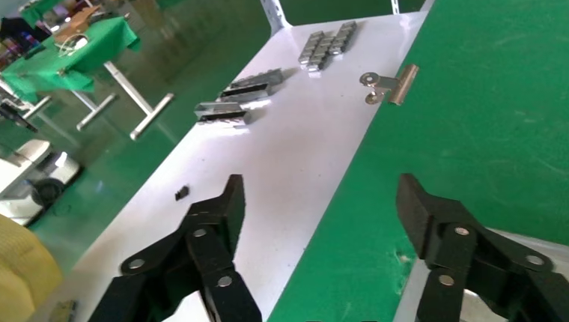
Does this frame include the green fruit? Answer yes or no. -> no
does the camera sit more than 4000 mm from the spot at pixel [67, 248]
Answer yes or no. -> no
